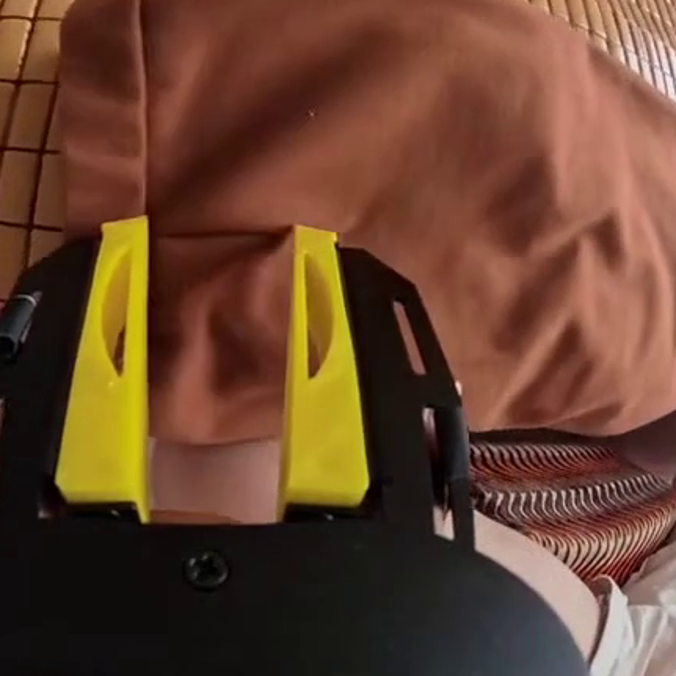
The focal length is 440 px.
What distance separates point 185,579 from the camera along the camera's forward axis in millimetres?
52

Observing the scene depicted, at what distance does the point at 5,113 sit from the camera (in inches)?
7.74

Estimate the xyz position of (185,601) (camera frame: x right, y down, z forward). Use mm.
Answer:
(-16, 34, 50)

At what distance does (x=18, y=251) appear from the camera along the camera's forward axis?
21.5 cm

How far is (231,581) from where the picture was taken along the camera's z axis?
53 millimetres

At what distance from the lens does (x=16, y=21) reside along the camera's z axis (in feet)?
0.606

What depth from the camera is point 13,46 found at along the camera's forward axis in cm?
18.8

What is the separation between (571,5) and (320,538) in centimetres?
49.1

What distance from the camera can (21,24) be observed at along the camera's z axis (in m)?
0.186

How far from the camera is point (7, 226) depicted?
21.0 centimetres

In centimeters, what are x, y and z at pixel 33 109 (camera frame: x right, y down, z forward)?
(-18.6, -13.7, 20.3)

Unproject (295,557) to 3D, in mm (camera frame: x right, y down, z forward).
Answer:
(-4, 29, 57)

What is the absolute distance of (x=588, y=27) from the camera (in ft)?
1.113
